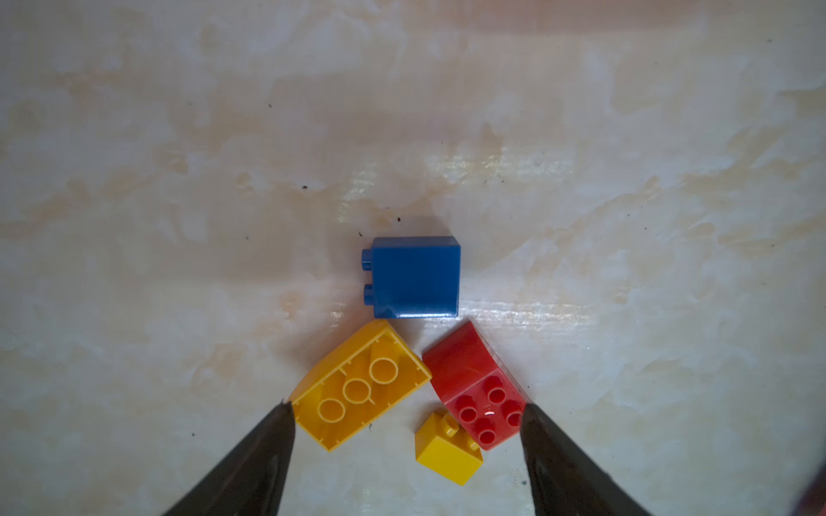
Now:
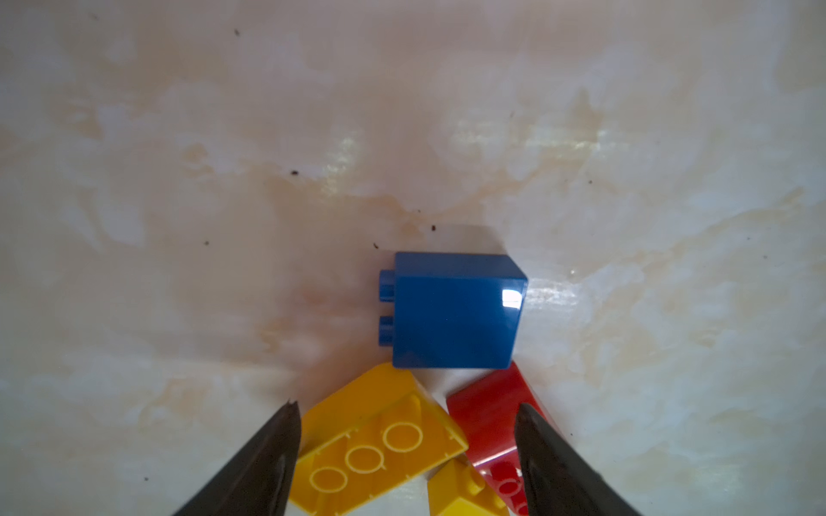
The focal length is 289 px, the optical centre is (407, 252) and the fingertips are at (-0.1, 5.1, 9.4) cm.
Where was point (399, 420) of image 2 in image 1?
[380, 356]
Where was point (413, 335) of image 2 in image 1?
[387, 293]
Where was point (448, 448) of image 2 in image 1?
[417, 378]
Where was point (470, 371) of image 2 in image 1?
[436, 329]
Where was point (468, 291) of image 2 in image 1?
[423, 258]
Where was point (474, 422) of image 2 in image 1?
[445, 372]
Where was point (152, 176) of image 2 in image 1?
[215, 195]
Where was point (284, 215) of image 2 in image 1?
[298, 216]
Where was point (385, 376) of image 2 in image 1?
[369, 327]
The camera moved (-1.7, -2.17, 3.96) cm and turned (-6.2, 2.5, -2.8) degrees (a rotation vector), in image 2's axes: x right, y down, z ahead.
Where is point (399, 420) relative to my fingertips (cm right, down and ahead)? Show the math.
Match in image 1: (380, 356)
Lens distortion: small
With the camera's turn undone = (380, 356) rotated by (6.2, -2.5, 2.8) degrees = (364, 321)
Shift in y = 321 - 420 = -99 px
Pixels from centre = 321 - 252 = 69 px
Depth = (focal length * move down - pixels from centre * move ahead) / shift = (289 * (-2.17) - 69 * 3.96) / (-99) = (-627.13 - 273.24) / (-99) = -900.37 / (-99) = 9.1 cm
Right of the camera ≈ -0.2 cm
Down from the camera ≈ 5.0 cm
From the fingertips = (right, down, depth) - fingertips = (-0.2, 5.0, 9.1) - (-0.1, 5.1, 9.4) = (-0.1, -0.1, -0.3) cm
Is that point where the fingertips would close? yes
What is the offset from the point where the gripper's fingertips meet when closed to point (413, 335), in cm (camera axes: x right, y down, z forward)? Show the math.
Match in image 1: (387, 293)
Lens distortion: small
With the camera's turn undone = (387, 293) rotated by (6.2, -2.5, 2.8) degrees = (373, 260)
Shift in y = 260 - 335 = -75 px
Pixels from centre = 260 - 252 = 8 px
Depth = (focal length * move down - pixels from centre * move ahead) / shift = (289 * (-2.17) - 8 * 3.96) / (-75) = (-627.13 - 31.68) / (-75) = -658.81 / (-75) = 8.8 cm
Right of the camera = (x - centre x) * depth / focal length = (413 - 407) * 8.8 / 289 = 0.2 cm
Down from the camera = (y - centre y) * depth / focal length = (335 - 252) * 8.8 / 289 = 2.5 cm
From the fingertips = (right, down, depth) - fingertips = (0.2, 2.5, 8.8) - (-0.1, 5.1, 9.4) = (0.3, -2.6, -0.6) cm
Is that point where the fingertips would close? no
